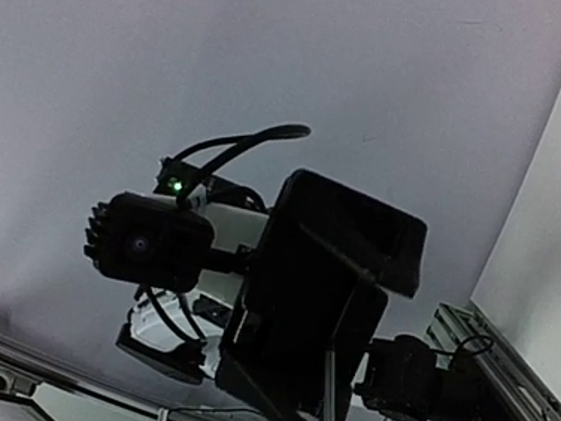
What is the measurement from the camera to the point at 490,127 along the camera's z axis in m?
0.675

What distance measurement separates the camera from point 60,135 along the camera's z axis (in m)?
0.687

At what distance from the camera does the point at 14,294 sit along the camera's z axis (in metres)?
0.732

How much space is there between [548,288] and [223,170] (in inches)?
17.35

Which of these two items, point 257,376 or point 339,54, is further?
point 339,54

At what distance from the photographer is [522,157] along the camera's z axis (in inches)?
26.78

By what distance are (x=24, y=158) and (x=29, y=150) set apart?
1.5 centimetres

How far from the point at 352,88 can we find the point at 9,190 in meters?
0.519

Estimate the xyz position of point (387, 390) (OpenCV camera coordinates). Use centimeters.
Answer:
(10.8, 18.5, 49.7)

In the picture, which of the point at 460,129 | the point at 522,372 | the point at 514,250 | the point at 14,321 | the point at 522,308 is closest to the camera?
the point at 522,372

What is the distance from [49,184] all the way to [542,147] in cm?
70.0

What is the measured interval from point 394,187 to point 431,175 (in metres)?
0.055

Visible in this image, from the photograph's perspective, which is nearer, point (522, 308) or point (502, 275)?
point (522, 308)

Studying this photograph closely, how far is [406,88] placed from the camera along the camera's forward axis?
0.669 m

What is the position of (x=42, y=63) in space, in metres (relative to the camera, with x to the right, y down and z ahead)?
(-0.343, -0.214, 0.668)

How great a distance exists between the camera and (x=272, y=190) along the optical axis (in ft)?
2.289

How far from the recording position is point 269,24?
656mm

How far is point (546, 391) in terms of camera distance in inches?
17.73

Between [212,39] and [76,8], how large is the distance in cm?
20.5

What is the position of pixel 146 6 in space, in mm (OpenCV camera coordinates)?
(-185, -279, 652)

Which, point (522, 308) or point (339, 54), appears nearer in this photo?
point (522, 308)

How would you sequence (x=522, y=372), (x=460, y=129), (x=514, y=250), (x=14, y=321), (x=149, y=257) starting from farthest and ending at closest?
1. (x=14, y=321)
2. (x=460, y=129)
3. (x=514, y=250)
4. (x=522, y=372)
5. (x=149, y=257)

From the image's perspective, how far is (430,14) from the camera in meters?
0.649
